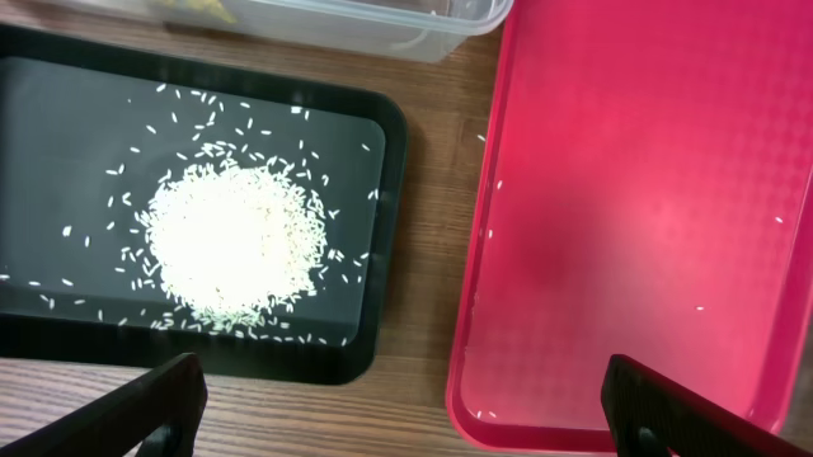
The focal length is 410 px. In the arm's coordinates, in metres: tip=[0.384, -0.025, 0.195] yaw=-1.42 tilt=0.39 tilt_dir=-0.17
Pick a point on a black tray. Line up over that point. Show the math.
Black tray: pixel (52, 141)
Where the gripper would land: (368, 251)
Error right in the picture ≈ -0.201 m
Error up in the picture ≈ 0.072 m
Picture right, in the arm's axes = (cos(yaw), sin(yaw)) = (cos(-1.42), sin(-1.42)) = (0.150, -0.989)
Picture up, in the arm's axes = (-sin(yaw), cos(yaw)) = (0.989, 0.150)
Move = error right × picture right + error up × picture up = -0.201 × (0.150, -0.989) + 0.072 × (0.989, 0.150) = (0.041, 0.210) m
Target = tip + move = (0.384, -0.025) + (0.041, 0.210) = (0.425, 0.185) m
Length of the move = √(0.041² + 0.210²) = 0.214 m
Lined up to begin with (within 0.02 m)? 0.214 ≥ 0.02, so no
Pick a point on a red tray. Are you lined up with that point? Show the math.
Red tray: pixel (642, 245)
Where the gripper would land: (368, 251)
Error right in the picture ≈ 0.216 m
Error up in the picture ≈ 0.002 m
Picture right, in the arm's axes = (cos(yaw), sin(yaw)) = (cos(-1.42), sin(-1.42)) = (0.150, -0.989)
Picture up, in the arm's axes = (-sin(yaw), cos(yaw)) = (0.989, 0.150)
Move = error right × picture right + error up × picture up = 0.216 × (0.150, -0.989) + 0.002 × (0.989, 0.150) = (0.034, -0.213) m
Target = tip + move = (0.384, -0.025) + (0.034, -0.213) = (0.418, -0.238) m
Length of the move = √(0.034² + (-0.213)²) = 0.216 m
Lined up (within 0.02 m)? 0.216 ≥ 0.02, so no
